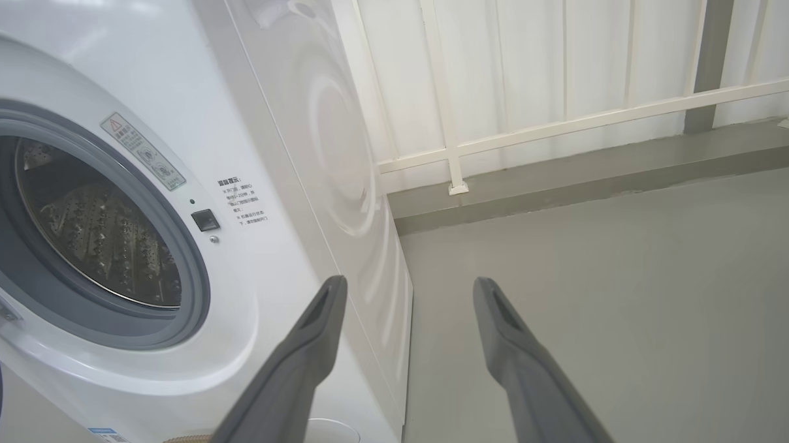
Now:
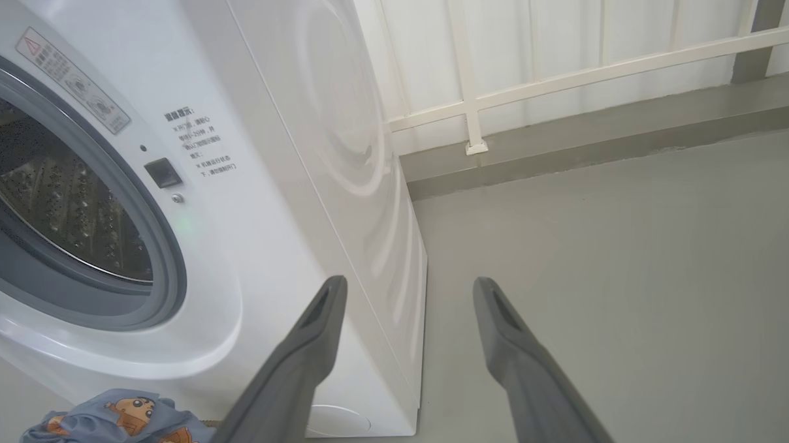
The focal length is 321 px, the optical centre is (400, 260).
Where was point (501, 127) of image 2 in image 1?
[480, 170]
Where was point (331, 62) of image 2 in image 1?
[334, 130]
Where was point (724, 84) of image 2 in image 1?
[678, 134]
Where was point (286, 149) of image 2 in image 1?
[302, 204]
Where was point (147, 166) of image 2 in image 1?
[193, 215]
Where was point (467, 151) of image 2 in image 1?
[450, 191]
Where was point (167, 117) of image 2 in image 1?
[219, 183]
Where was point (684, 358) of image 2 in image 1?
[635, 376]
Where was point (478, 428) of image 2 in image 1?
[457, 441]
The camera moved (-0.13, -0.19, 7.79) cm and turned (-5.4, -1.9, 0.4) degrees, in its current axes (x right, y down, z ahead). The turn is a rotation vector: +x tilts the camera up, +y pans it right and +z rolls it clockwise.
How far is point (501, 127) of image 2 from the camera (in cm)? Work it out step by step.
Same point in image 1: (480, 170)
Lens distortion: small
Without the rotation = (480, 170) rotated by (5.4, 1.9, -0.4) degrees = (493, 135)
Disparity in x = 493 − 501 = -8 px, too small to triangulate
Depth by eye ≈ 117.2 cm
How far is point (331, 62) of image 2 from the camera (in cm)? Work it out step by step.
Same point in image 1: (334, 130)
Lens distortion: small
Without the rotation = (334, 130) rotated by (5.4, 1.9, -0.4) degrees = (341, 95)
Disparity in y = 95 − 62 = 33 px
Pixels from centre = 95 − 260 = -165 px
Depth = (focal length × move down − pixels from centre × move ahead) / disparity = (321 × (-0.19) − (-165) × 7.79) / 33 = (-60.99 − (-1285.35)) / 33 = 1224.36 / 33 = 37.1 cm
